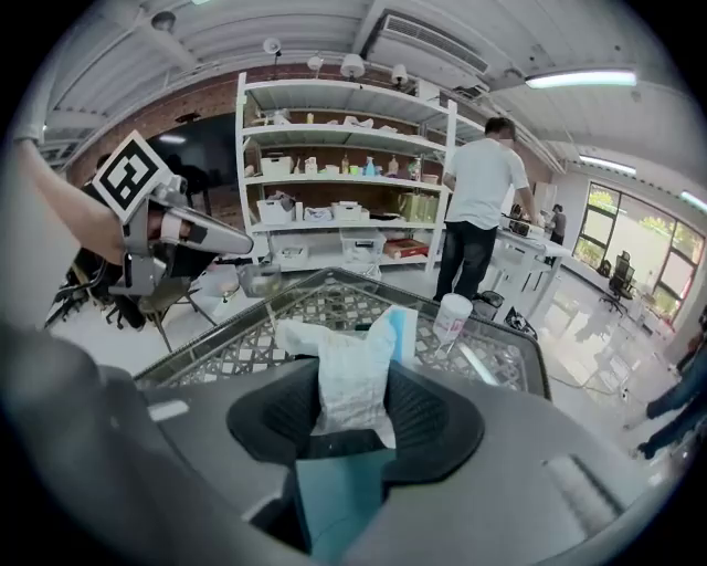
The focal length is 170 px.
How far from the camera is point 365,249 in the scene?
62.39 inches

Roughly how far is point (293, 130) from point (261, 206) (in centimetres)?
67.5

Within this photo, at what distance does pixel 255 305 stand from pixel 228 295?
1337 millimetres

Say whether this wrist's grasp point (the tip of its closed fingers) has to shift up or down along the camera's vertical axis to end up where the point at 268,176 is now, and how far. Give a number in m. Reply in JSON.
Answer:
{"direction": "up", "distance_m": 0.891}

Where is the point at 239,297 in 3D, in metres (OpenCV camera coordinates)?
(-1.115, 0.180, 1.369)

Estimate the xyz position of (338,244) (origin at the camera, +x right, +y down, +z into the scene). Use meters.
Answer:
(-0.247, -0.447, 2.142)

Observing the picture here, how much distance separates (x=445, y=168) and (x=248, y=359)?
2.052 m

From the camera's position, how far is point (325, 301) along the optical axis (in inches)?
16.18

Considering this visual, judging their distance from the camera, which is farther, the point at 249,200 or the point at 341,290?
the point at 249,200

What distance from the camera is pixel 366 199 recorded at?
1999 mm

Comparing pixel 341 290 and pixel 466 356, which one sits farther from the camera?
pixel 341 290

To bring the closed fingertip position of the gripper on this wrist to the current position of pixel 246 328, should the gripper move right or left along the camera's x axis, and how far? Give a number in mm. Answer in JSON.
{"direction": "left", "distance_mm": 229}

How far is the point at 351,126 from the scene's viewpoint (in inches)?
43.52

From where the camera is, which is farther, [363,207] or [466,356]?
[363,207]

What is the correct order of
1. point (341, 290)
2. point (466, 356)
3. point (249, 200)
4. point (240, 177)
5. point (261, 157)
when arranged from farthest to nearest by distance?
point (249, 200)
point (261, 157)
point (240, 177)
point (341, 290)
point (466, 356)

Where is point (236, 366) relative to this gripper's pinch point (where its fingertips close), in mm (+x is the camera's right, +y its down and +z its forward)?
(-205, 101, 127)

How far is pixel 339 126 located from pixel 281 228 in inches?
39.32

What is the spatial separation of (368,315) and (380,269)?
1.651m

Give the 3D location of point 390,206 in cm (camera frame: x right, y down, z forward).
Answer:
(41.4, -91.0, 195.8)

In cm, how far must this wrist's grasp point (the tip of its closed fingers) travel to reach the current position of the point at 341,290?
35.1

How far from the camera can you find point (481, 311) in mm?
1241

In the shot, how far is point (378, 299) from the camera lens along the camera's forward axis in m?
0.429

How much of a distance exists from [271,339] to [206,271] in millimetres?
1714

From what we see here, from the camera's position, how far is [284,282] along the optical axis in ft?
5.358

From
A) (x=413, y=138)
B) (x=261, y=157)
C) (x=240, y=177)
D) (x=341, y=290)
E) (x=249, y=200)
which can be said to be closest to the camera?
(x=341, y=290)

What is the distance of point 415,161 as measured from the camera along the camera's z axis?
1.442 metres

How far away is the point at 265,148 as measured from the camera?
1.422 metres
